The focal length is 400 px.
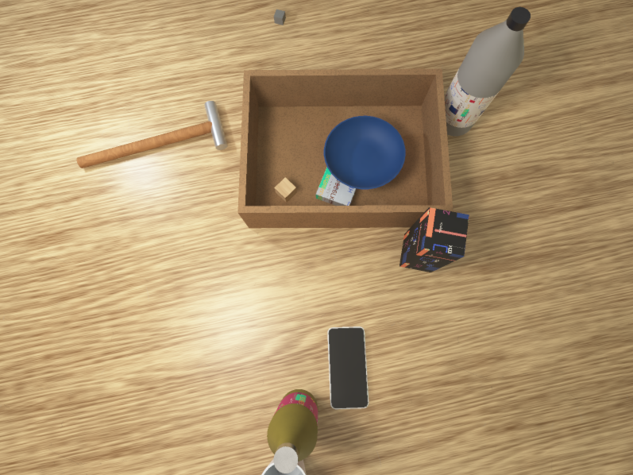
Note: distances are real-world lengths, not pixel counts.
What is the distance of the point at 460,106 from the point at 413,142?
13.0 cm

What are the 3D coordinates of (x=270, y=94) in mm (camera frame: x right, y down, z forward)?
(-100, -312, 871)

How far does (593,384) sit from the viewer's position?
0.788 metres

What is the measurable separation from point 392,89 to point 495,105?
0.848 feet

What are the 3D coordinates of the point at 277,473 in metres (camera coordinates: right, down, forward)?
(-0.073, 0.445, 0.754)

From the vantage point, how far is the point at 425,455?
2.506 feet

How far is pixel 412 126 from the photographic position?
907mm

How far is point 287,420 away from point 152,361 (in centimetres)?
36.7

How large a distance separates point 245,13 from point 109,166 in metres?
0.494

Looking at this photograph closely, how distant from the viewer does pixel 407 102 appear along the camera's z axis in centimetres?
90.6

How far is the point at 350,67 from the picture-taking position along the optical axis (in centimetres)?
94.5

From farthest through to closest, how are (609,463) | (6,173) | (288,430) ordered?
(6,173) > (609,463) > (288,430)

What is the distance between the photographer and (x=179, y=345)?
0.812m

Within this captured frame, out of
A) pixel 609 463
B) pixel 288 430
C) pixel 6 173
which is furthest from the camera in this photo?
pixel 6 173

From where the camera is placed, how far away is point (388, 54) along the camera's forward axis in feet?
3.120

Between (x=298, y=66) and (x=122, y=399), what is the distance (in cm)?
81.5

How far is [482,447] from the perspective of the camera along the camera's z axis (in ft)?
2.512

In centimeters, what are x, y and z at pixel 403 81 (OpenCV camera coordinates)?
(17.9, -32.2, 82.6)

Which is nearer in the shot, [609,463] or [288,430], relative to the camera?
[288,430]

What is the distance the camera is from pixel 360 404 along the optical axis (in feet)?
2.548

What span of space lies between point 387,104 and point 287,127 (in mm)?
234

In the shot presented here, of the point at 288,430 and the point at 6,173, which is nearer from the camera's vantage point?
the point at 288,430
